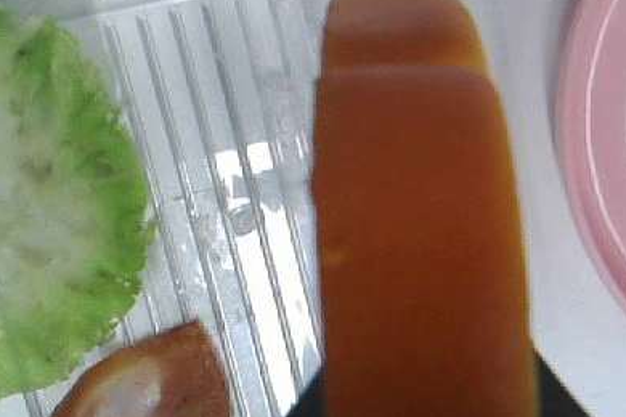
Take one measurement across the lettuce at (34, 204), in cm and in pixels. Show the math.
Real span ≈ 10.9 cm
Endpoints: (34, 18), (34, 387)
Apparent span = 387 - 18 = 369 px
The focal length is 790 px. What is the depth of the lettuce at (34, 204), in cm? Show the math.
Distance from the camera = focal length · real span / apparent span = 790 · 10.9 / 369 = 23.3 cm
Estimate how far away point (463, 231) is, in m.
0.068
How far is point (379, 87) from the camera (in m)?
0.075
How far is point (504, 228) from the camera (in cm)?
6.9
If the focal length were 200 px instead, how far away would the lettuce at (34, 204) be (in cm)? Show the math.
Distance from the camera = focal length · real span / apparent span = 200 · 10.9 / 369 = 5.9 cm
